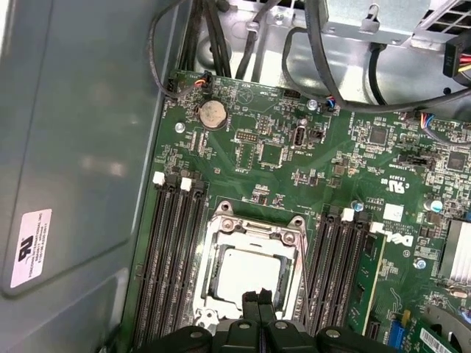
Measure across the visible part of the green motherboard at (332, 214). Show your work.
Physical span ≈ 23.8 cm
Opposite edges: (143, 213), (465, 215)
Apparent span = √((465 − 143)² + (215 − 213)²) = 322 px
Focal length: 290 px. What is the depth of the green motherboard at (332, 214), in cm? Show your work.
Distance = focal length × physical span / apparent span = 290 × 23.8 / 322 = 21.4 cm
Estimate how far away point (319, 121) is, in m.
0.21
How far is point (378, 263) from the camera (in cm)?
18.2
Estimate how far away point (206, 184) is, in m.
0.22
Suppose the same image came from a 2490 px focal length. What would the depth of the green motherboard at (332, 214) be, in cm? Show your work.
Distance = focal length × physical span / apparent span = 2490 × 23.8 / 322 = 184.0 cm
